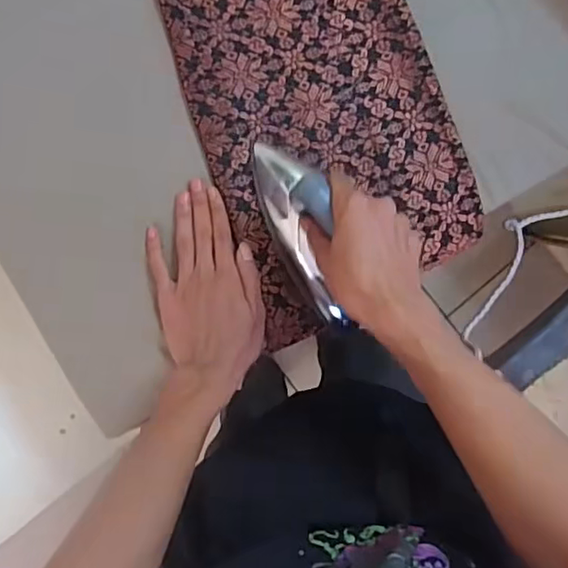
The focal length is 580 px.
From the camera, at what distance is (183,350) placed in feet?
1.787

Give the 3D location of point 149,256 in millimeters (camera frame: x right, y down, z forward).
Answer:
(-131, -29, 565)

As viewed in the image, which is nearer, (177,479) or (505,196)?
(177,479)

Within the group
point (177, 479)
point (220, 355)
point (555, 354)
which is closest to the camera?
point (177, 479)

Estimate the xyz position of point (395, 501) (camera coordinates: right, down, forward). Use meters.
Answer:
(0.080, 0.155, 0.435)

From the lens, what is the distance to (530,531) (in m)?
0.363

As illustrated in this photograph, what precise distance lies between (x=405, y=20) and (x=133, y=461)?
48.4 cm

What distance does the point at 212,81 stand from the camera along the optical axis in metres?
0.564

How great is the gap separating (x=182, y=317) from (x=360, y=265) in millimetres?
195

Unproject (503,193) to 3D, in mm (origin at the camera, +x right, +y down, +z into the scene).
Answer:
(236, -99, 621)

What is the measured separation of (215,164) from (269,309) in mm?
152

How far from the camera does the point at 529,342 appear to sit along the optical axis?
104.6cm

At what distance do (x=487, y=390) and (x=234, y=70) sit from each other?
38.1cm

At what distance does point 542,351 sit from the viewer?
3.383ft

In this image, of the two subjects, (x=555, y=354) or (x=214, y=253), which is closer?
(x=214, y=253)

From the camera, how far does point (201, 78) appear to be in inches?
22.18

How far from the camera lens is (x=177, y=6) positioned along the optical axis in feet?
1.832

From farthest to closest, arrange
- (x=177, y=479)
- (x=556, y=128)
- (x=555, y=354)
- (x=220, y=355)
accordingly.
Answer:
(x=555, y=354)
(x=556, y=128)
(x=220, y=355)
(x=177, y=479)

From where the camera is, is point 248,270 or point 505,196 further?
point 505,196

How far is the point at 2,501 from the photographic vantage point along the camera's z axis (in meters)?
0.852

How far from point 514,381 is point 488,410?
706mm

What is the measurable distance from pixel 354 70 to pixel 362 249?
0.241 m

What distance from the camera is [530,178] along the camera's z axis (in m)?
0.620
